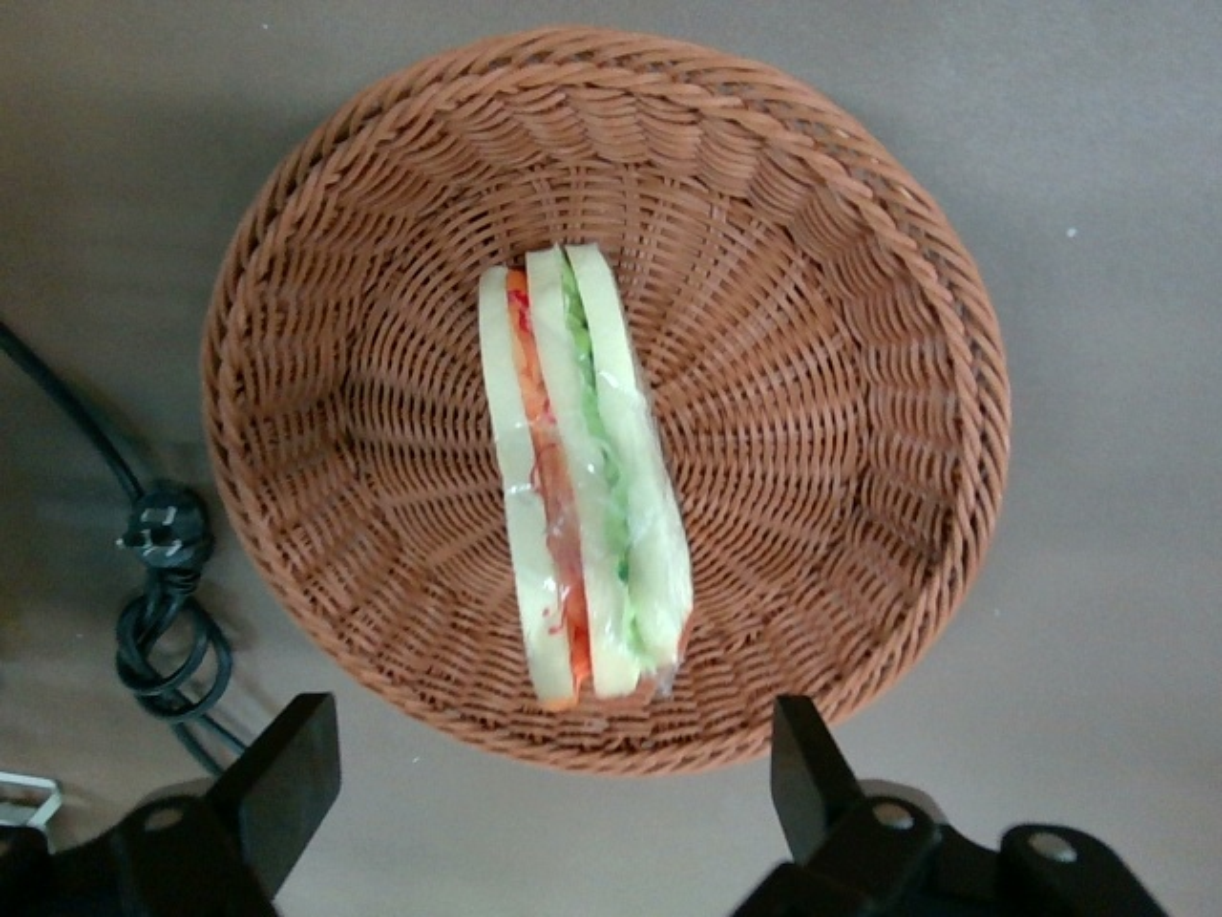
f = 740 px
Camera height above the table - 293 mm
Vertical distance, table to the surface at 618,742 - 49 mm
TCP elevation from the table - 171 mm
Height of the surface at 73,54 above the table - 0 mm
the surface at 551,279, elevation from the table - 41 mm
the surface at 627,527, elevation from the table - 91 mm
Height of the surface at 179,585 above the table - 19 mm
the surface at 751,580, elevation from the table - 15 mm
